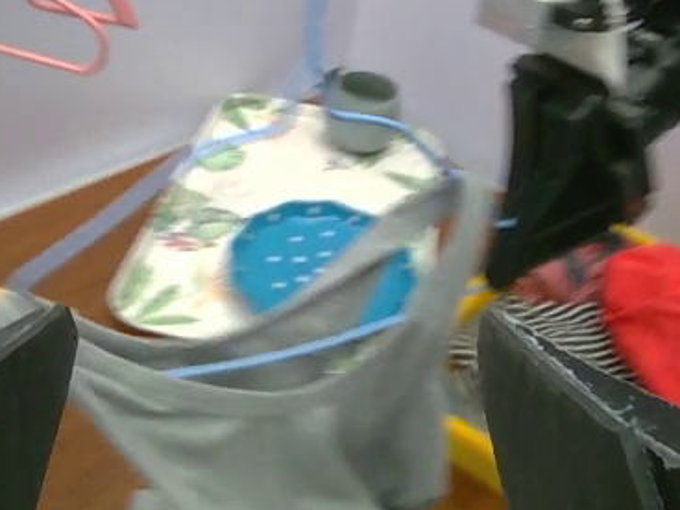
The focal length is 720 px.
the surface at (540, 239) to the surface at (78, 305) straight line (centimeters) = 47
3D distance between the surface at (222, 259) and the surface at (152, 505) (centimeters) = 28
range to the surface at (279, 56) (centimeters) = 101
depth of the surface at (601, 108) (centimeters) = 36
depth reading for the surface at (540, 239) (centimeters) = 41
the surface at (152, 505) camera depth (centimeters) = 56
